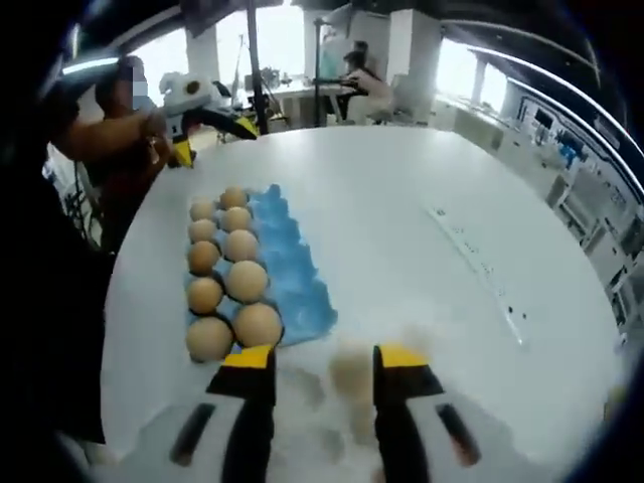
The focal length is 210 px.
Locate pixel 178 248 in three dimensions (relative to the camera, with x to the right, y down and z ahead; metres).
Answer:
(-0.218, 0.000, 0.263)

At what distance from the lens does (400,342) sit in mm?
161

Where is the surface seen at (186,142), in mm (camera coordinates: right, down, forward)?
(-224, -172, 260)

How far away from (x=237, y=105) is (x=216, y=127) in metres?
0.37

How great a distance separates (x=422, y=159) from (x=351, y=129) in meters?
0.27

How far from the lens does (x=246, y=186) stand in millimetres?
367

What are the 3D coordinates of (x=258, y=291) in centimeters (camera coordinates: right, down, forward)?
(-5.9, 3.9, 17.9)

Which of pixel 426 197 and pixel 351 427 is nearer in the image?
pixel 351 427

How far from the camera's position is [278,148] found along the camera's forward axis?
491 mm

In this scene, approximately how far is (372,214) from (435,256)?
11.1 cm

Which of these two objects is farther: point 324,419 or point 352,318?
point 352,318

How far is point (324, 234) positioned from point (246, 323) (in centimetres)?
16.3

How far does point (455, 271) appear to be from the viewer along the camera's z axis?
241mm

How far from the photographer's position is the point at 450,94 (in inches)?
115.29

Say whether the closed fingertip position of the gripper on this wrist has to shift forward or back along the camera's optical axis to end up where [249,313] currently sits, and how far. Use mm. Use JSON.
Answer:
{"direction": "forward", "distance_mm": 29}

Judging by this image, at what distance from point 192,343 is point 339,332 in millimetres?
124

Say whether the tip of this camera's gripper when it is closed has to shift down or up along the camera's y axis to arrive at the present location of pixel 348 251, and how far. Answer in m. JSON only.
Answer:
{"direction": "up", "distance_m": 0.051}

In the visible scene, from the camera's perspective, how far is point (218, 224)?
0.822 feet

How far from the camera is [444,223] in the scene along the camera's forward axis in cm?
30.4

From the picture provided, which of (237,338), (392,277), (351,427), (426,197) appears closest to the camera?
(351,427)

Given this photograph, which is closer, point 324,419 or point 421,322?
point 324,419

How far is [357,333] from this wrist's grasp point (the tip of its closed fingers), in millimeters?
46

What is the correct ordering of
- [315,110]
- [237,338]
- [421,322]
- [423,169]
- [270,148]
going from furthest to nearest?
[315,110] > [270,148] > [423,169] > [421,322] > [237,338]

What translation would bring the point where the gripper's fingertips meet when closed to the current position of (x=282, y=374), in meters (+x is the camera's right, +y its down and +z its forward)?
(-0.044, 0.043, 0.013)

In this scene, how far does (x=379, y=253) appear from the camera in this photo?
0.26 meters

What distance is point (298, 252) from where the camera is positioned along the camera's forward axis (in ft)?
0.74

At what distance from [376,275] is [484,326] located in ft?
0.50
